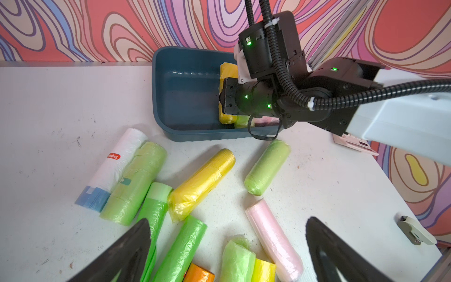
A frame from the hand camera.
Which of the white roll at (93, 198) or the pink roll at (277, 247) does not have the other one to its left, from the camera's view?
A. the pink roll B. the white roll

B. the white roll

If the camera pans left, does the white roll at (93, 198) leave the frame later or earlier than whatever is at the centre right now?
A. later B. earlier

A. later

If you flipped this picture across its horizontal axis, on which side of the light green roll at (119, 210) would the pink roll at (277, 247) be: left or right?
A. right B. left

A. right

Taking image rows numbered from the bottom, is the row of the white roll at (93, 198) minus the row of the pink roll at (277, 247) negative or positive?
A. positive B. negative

A. positive

